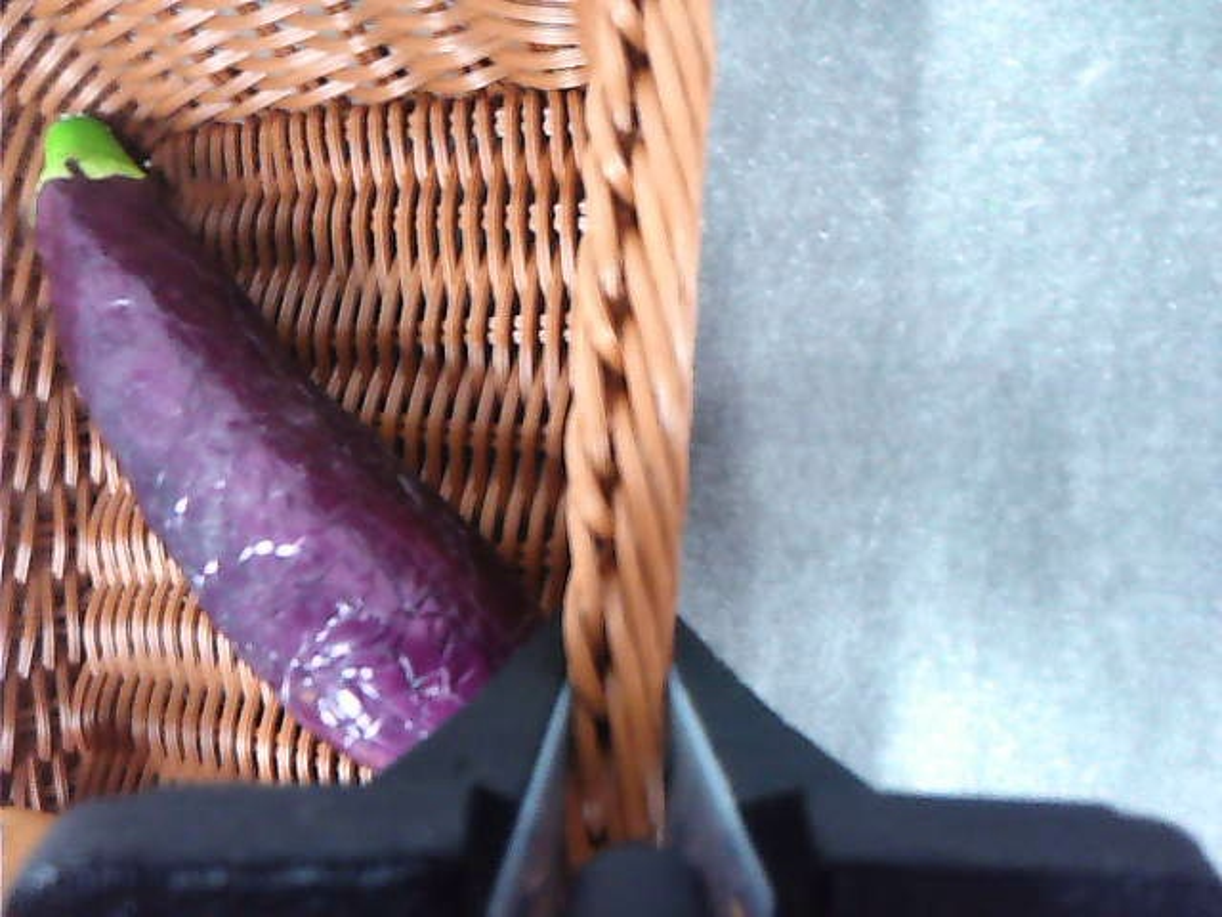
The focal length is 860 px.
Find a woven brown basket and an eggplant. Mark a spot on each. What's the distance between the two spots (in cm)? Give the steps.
Woven brown basket: pixel (447, 190), depth ≈ 17.4 cm
Eggplant: pixel (354, 591), depth ≈ 14.5 cm
Difference across the image ≈ 7.7 cm
Depth difference = 17.4 - 14.5 = 2.9 cm
Total distance = √(difference across the image² + depth difference²) = √(7.7² + 2.9²) = 8.2 cm
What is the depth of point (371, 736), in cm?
14.0
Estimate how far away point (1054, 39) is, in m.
0.151
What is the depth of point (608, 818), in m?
0.100
